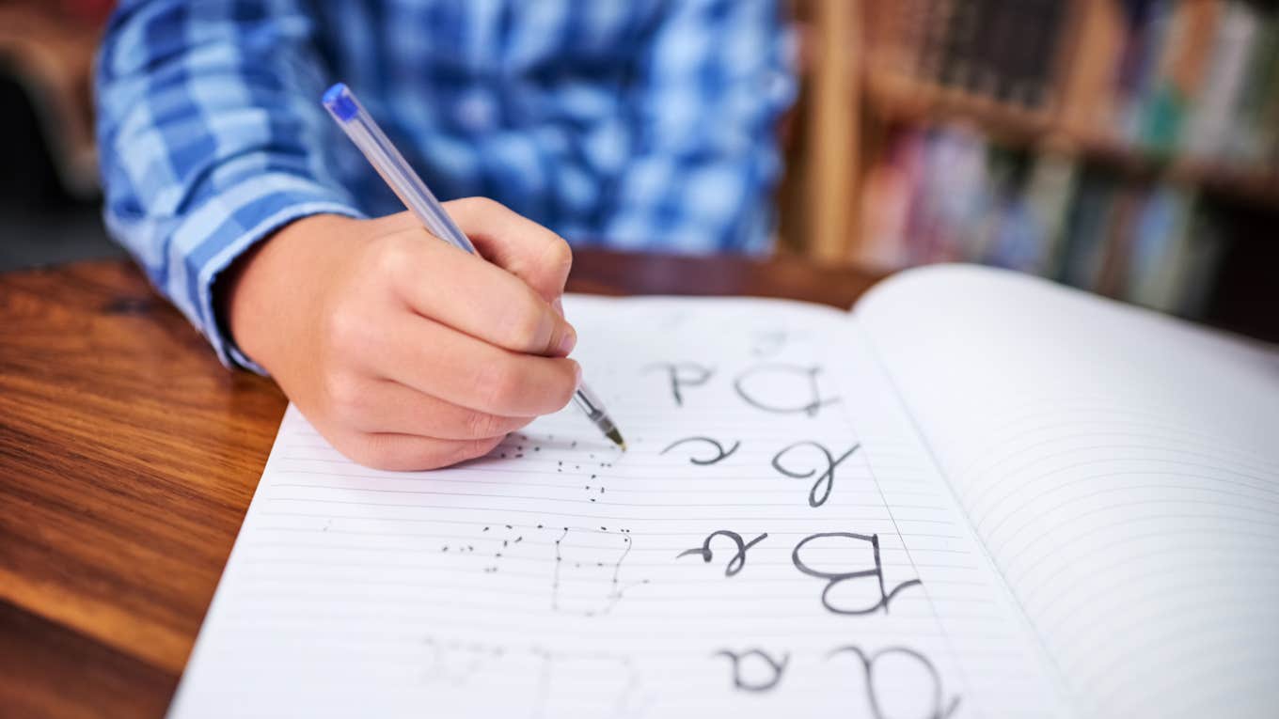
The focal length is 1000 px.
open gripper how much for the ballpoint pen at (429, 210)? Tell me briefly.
0.3 in or so.
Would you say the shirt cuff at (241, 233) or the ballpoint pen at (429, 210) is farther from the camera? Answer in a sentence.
The shirt cuff is the more distant one.
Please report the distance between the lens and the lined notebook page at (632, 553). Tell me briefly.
About 10.6 in from the camera.
